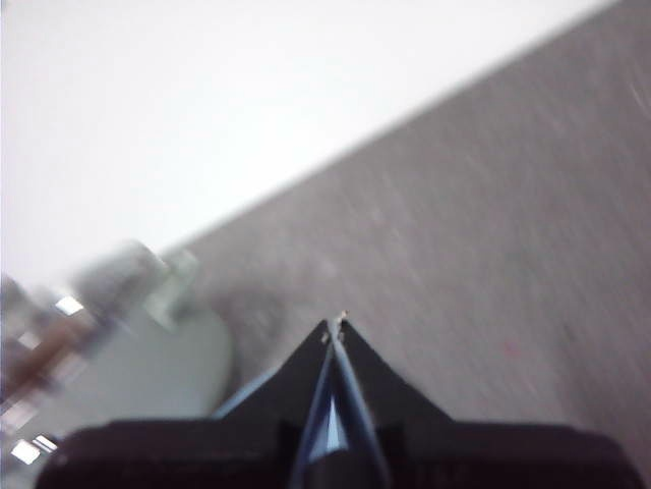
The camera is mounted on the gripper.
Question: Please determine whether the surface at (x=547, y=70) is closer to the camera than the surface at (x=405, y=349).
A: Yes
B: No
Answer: B: No

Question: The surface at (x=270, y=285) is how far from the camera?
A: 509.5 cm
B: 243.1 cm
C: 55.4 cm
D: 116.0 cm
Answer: C: 55.4 cm

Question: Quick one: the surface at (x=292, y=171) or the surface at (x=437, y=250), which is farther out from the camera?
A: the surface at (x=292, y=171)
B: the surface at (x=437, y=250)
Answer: A: the surface at (x=292, y=171)

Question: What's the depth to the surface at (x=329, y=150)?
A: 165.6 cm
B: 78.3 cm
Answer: B: 78.3 cm

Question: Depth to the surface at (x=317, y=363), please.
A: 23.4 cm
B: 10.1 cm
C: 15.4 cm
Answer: B: 10.1 cm

